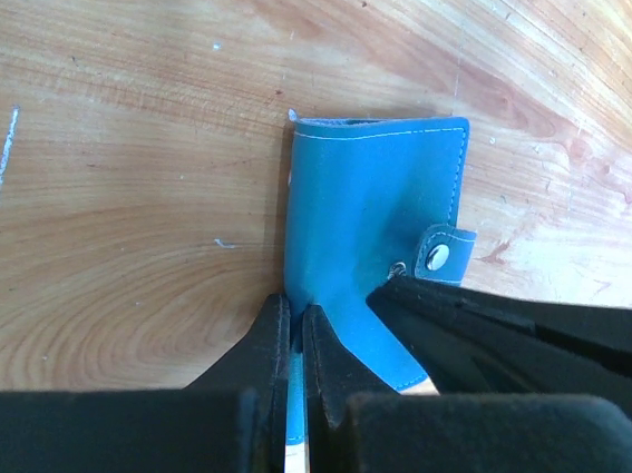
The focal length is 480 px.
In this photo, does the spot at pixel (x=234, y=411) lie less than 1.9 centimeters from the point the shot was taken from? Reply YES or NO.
NO

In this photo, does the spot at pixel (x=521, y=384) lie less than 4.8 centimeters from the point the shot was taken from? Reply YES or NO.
NO

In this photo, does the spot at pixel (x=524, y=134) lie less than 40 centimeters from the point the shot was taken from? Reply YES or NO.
YES

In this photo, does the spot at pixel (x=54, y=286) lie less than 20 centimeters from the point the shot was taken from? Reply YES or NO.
YES

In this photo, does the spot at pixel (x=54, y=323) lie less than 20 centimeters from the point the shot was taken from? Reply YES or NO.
YES

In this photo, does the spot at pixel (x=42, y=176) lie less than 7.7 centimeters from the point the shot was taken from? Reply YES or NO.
NO

